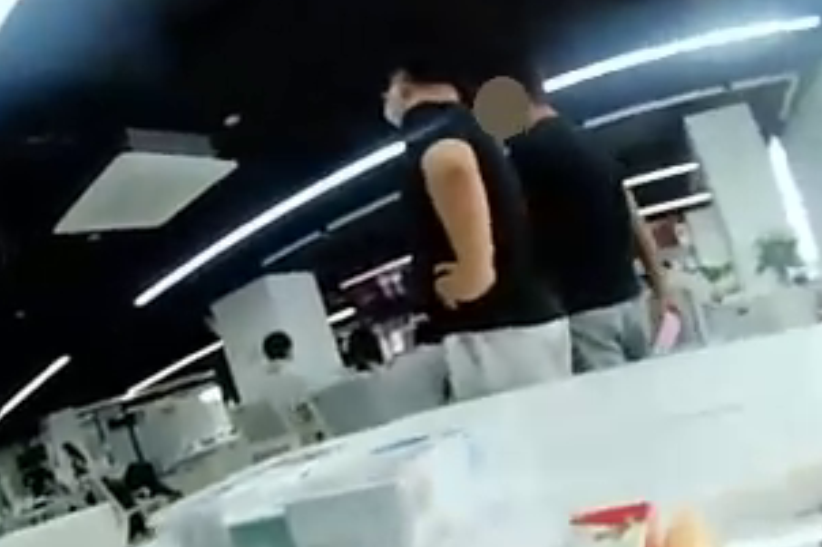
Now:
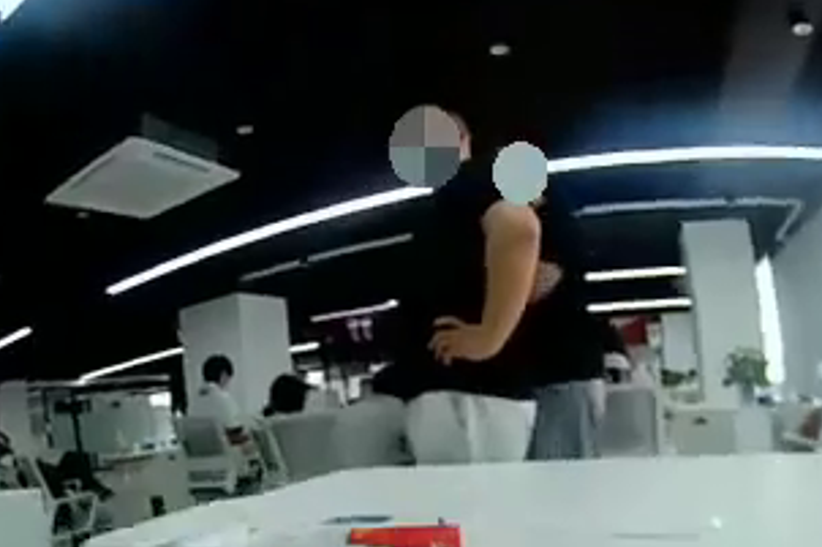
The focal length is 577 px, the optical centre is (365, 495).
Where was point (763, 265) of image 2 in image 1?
[773, 146]
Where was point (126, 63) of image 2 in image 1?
[98, 85]
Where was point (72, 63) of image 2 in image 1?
[44, 99]
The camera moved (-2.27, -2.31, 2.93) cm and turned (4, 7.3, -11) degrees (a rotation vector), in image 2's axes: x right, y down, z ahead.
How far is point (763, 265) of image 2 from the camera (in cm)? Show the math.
Same point in image 1: (773, 146)
Lens distortion: too large to triangulate
Estimated depth ≈ 508.7 cm
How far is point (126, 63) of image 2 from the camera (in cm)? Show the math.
Same point in image 1: (98, 85)
Lens distortion: too large to triangulate
Estimated depth ≈ 205.9 cm
